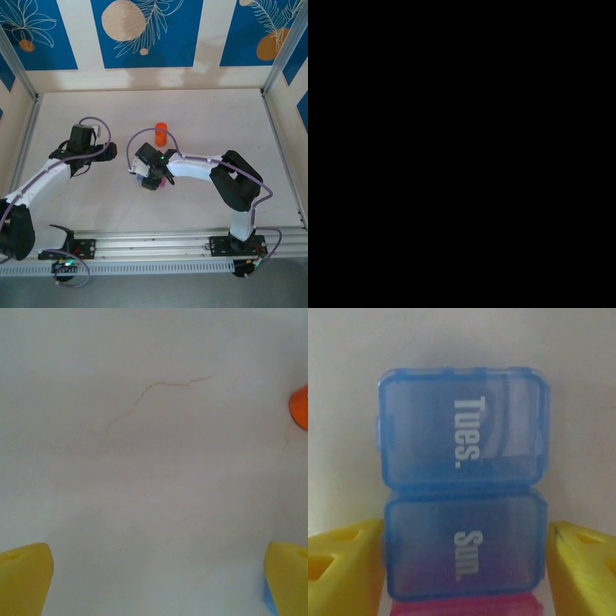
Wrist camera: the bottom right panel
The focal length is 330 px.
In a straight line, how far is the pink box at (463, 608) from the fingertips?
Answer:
1.8cm
